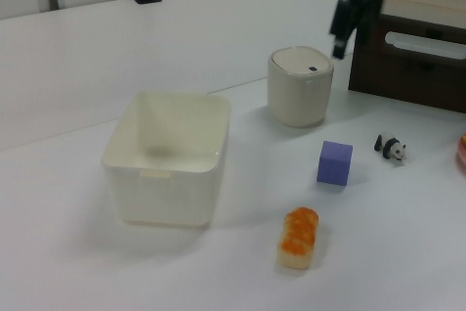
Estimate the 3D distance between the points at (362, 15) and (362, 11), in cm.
0.7
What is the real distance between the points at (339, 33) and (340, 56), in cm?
5.1
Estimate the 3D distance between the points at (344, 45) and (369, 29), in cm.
9.3
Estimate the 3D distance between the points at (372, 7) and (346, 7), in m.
0.080
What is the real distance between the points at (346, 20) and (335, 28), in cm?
2.7
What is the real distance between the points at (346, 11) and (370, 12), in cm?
9.3
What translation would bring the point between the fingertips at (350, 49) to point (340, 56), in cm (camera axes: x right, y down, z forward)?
-1.9, 1.7, -4.7
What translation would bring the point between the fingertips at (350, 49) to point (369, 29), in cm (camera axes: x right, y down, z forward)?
3.5, -3.6, 1.6
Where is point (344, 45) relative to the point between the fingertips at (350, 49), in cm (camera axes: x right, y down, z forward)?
-1.3, 0.0, -5.4
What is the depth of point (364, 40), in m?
1.061
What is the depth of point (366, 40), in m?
1.059
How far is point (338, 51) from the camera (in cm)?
97.9
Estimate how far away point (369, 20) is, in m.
1.043
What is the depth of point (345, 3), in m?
0.929
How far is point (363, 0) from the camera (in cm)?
96.2
